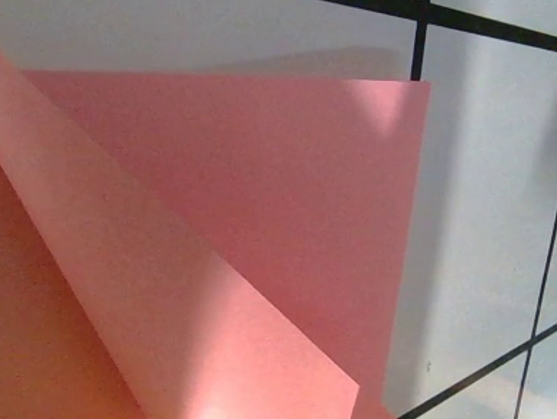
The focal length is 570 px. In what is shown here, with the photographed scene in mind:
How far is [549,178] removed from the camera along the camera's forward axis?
19.0cm

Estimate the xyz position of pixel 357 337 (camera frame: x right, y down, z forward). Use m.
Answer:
(0.018, 0.029, 0.127)

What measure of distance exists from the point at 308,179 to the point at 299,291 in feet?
0.070

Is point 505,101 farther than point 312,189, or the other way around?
point 505,101

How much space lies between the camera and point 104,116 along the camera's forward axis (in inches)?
2.94

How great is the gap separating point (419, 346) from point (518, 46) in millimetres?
81

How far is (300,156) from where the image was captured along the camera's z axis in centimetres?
10.3

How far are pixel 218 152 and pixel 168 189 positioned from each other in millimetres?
11

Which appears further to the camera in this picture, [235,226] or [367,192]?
[367,192]

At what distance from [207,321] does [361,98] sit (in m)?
0.056

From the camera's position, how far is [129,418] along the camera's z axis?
85 millimetres

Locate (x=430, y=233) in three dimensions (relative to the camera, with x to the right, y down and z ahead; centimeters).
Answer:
(3.7, 0.6, 14.2)

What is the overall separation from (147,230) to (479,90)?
0.103 metres

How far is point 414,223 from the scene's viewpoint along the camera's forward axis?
5.37 inches

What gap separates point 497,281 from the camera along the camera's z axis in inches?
6.98

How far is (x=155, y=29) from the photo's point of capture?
0.256 ft

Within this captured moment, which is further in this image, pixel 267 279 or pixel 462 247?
pixel 462 247

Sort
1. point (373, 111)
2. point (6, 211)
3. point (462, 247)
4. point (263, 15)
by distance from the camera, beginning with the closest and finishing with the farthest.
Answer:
point (6, 211) < point (263, 15) < point (373, 111) < point (462, 247)

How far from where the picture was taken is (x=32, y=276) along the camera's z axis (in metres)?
0.071

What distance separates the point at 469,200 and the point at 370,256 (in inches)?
1.72

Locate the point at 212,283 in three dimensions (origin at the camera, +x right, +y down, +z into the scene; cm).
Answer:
(-0.9, 1.0, 7.8)

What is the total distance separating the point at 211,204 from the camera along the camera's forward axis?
90 millimetres

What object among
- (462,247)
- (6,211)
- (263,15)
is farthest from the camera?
(462,247)
